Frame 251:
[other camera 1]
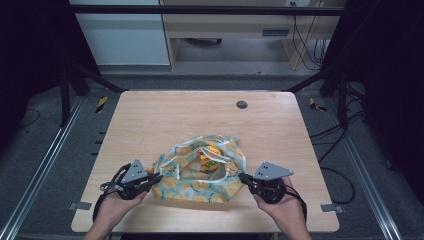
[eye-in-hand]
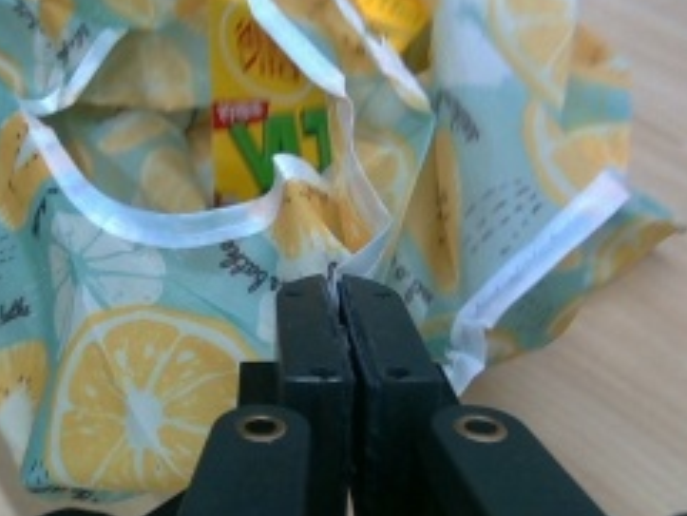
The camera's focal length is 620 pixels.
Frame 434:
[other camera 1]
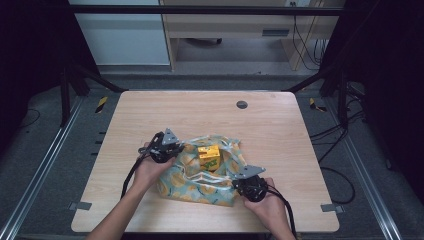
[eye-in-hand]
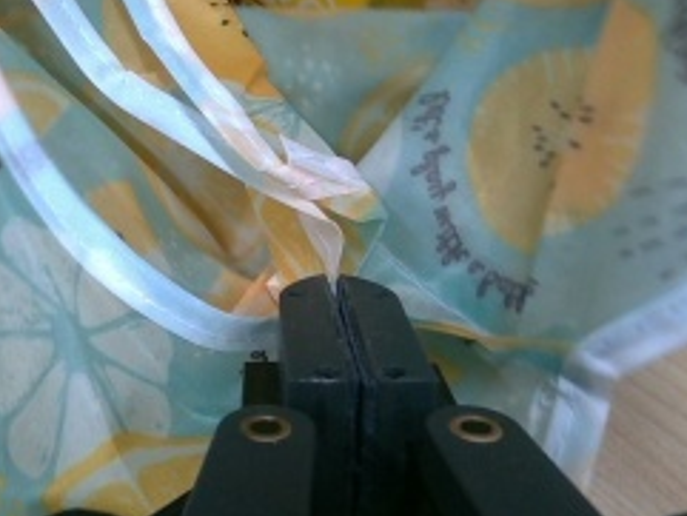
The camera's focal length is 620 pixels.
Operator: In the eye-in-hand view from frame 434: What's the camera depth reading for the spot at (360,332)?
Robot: The distance from the camera to the spot at (360,332) comes out to 8.8 centimeters.
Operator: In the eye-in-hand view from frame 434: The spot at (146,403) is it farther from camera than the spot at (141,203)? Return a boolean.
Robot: false
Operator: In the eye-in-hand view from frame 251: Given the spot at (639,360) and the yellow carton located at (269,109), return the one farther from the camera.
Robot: Of the spot at (639,360) and the yellow carton located at (269,109), the one sitting further away is the spot at (639,360).
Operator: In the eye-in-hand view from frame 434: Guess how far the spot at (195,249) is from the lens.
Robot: Looking through the camera, the spot at (195,249) is about 11.9 centimeters away.
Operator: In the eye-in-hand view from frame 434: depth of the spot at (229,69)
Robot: Seen from the camera, the spot at (229,69) lies at a depth of 13.2 centimeters.
